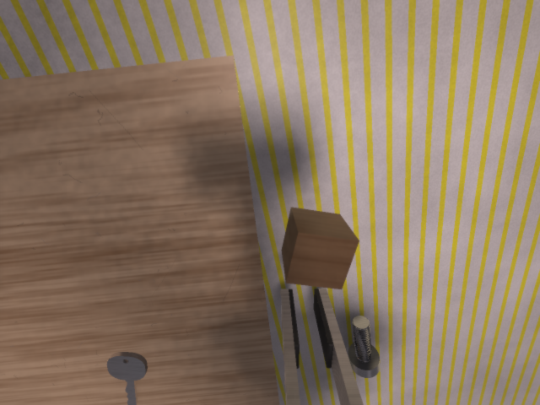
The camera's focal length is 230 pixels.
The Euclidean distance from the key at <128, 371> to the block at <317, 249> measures 16.2 centimeters.
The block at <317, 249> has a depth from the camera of 10.0 centimeters.
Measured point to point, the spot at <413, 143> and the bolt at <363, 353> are 12.6 centimeters apart.
